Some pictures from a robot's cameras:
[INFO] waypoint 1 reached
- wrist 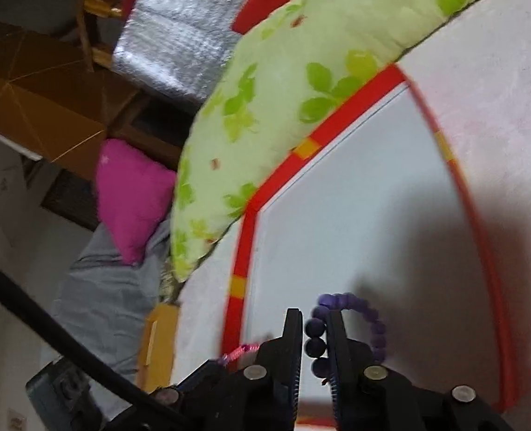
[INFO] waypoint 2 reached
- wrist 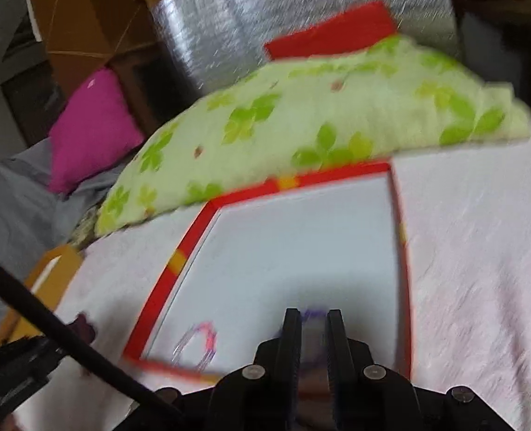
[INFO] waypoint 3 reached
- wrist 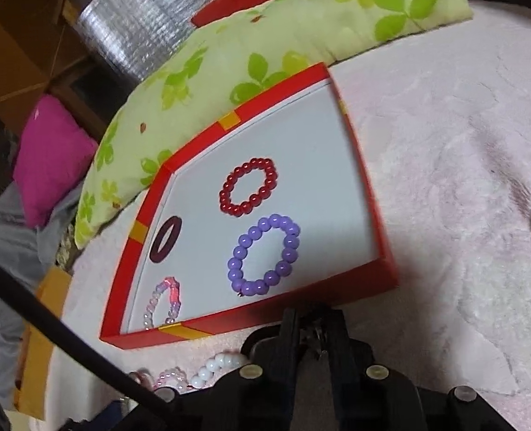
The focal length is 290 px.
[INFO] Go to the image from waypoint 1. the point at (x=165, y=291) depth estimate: 75 centimetres
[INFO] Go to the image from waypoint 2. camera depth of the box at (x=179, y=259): 35 centimetres
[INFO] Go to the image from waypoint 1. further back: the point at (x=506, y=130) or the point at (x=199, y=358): The point at (x=199, y=358)
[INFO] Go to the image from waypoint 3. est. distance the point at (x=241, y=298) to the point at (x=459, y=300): 13 centimetres
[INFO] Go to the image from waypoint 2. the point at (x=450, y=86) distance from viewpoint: 33 centimetres
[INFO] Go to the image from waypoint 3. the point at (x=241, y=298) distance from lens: 18 centimetres
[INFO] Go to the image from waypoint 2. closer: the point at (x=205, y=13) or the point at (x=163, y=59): The point at (x=205, y=13)
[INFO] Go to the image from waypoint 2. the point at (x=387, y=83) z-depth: 36 centimetres
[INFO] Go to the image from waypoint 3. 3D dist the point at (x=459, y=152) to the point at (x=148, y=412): 21 centimetres
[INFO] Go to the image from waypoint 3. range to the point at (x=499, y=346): 8 centimetres
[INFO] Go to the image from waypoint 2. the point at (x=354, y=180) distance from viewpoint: 35 centimetres
